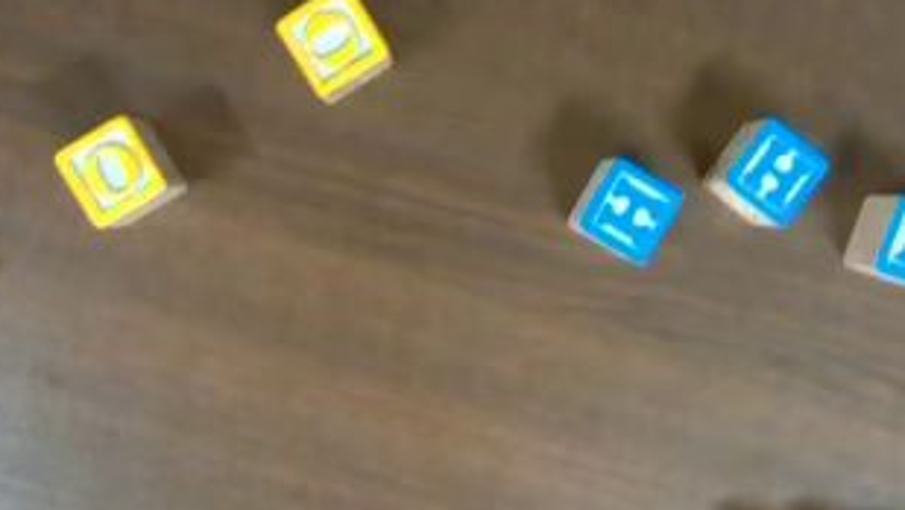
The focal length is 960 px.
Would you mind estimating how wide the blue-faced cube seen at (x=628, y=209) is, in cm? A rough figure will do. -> 3
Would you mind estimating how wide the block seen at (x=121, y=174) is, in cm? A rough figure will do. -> 4
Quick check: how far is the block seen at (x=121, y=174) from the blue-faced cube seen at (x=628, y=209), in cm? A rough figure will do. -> 18
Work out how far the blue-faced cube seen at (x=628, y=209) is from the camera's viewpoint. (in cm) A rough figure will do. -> 35
